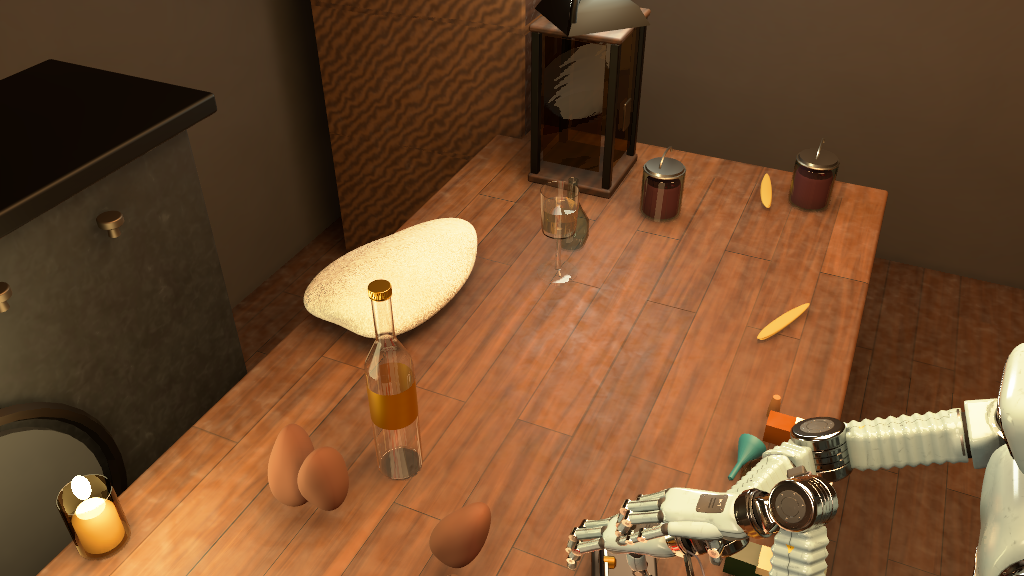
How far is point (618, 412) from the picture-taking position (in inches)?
75.76

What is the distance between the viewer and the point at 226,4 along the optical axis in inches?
118.59

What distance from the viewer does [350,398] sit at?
1.965m

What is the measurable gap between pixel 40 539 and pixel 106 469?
0.212 metres

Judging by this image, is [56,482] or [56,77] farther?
[56,77]

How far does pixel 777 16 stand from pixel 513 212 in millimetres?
1505

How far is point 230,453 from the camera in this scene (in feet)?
6.009

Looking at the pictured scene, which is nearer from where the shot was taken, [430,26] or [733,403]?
[733,403]

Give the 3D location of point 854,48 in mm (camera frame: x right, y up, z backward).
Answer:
(1306, 913, -3293)

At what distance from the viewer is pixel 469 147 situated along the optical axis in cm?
312.4

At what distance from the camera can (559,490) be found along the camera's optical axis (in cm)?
174.6

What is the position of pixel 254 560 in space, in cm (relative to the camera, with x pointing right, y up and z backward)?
(-48.1, -50.9, -161.5)

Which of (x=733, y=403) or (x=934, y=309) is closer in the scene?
(x=733, y=403)

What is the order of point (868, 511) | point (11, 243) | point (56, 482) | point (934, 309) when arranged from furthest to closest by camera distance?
point (934, 309) > point (868, 511) > point (56, 482) > point (11, 243)

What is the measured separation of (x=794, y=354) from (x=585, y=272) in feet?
1.940

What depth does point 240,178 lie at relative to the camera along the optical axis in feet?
10.841

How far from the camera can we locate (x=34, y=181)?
1642mm

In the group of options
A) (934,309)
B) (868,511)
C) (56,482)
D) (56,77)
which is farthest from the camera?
(934,309)

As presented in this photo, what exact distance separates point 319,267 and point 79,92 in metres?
1.751

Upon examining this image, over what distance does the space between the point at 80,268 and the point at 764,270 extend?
1.688m

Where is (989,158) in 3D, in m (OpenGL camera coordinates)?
(1.828, 0.496, -3.305)

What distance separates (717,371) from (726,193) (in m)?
0.851

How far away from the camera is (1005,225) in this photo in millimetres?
3417
